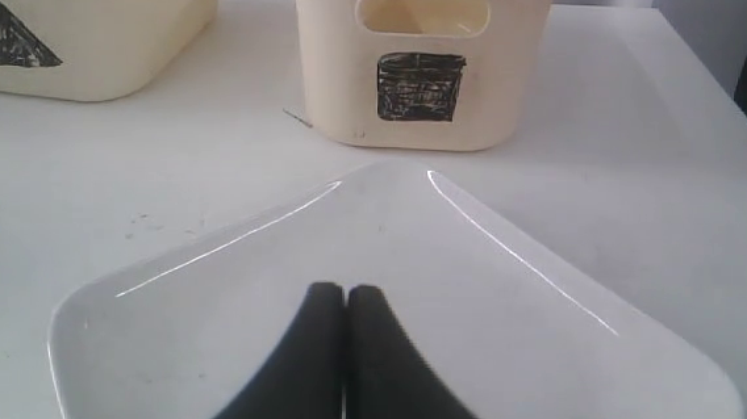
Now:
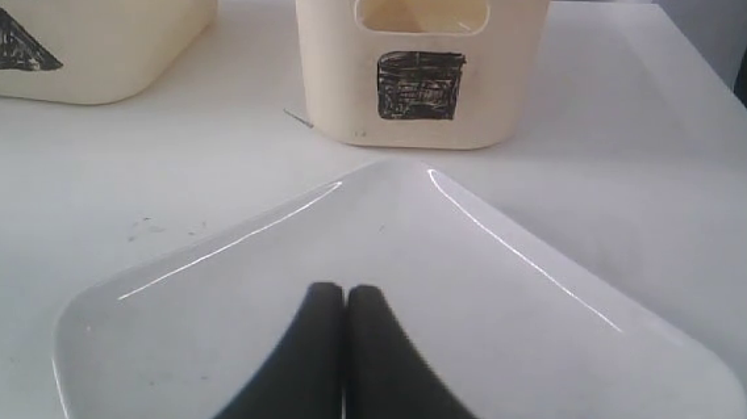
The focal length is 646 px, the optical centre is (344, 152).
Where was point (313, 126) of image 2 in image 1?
[312, 126]
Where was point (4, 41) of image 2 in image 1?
[3, 36]
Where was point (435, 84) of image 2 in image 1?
[435, 86]
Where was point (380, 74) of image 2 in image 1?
[380, 74]
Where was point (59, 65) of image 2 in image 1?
[59, 61]
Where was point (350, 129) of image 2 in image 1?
[349, 129]
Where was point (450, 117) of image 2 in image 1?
[449, 119]
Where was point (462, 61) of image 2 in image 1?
[462, 63]
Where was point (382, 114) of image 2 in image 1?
[381, 115]
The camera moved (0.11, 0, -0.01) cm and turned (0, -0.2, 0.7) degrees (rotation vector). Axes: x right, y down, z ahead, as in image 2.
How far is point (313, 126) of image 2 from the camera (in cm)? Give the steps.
Same point in image 1: (312, 126)
Lens distortion: small
With the camera's turn undone = (312, 126) rotated by (0, 0.2, -0.7) degrees = (314, 126)
Shift in x = 314 − 313 = 1 px, too small to triangulate
Depth ≈ 49.3 cm
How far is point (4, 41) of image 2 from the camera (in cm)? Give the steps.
Same point in image 1: (3, 36)
Lens distortion: small
With the camera's turn undone = (3, 36) rotated by (0, 0.2, -0.7) degrees = (4, 40)
Shift in y = 40 − 41 = -1 px, too small to triangulate
Depth ≈ 48.9 cm
